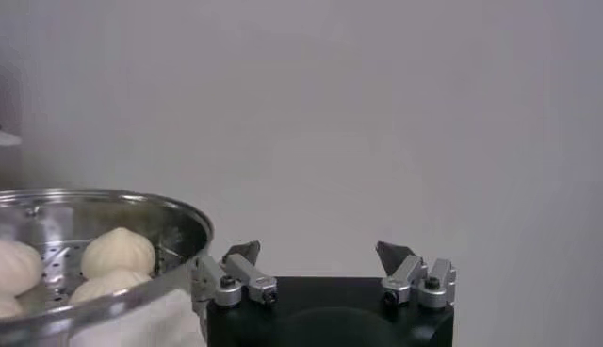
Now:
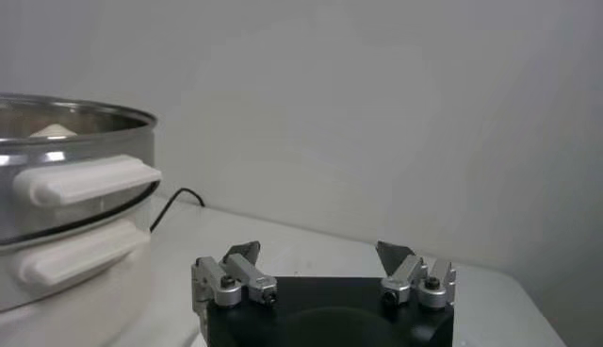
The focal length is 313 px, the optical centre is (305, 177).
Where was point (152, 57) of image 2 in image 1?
[215, 135]
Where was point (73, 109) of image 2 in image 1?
[139, 202]
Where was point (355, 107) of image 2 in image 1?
[421, 198]
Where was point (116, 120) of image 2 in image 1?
[177, 212]
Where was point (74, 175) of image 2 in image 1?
[123, 337]
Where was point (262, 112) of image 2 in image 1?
[319, 195]
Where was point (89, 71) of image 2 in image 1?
[159, 144]
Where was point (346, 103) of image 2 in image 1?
[410, 193]
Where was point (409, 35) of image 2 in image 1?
[484, 126]
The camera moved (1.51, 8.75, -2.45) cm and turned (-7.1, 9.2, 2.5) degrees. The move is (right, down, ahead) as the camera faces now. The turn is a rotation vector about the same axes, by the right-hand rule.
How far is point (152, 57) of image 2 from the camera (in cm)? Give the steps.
In image 1: (215, 135)
Lens distortion: small
Without the rotation = (215, 135) rotated by (7.1, -9.2, -2.5) degrees = (151, 96)
Parallax in y = 96 − 57 = 39 px
Pixels from centre = 96 − 177 = -81 px
Depth = (focal length × move down − pixels from centre × move ahead) / parallax = (313 × 8.75 − (-81) × (-2.45)) / 39 = (2738.75 − 198.45) / 39 = 2540.3 / 39 = 65.1 cm
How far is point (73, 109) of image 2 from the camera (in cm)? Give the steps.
In image 1: (139, 202)
Lens distortion: small
Without the rotation = (139, 202) rotated by (7.1, -9.2, -2.5) degrees = (69, 173)
Parallax in y = 173 − 109 = 64 px
Pixels from centre = 173 − 177 = -4 px
Depth = (focal length × move down − pixels from centre × move ahead) / parallax = (313 × 8.75 − (-4) × (-2.45)) / 64 = (2738.75 − 9.8) / 64 = 2728.95 / 64 = 42.6 cm
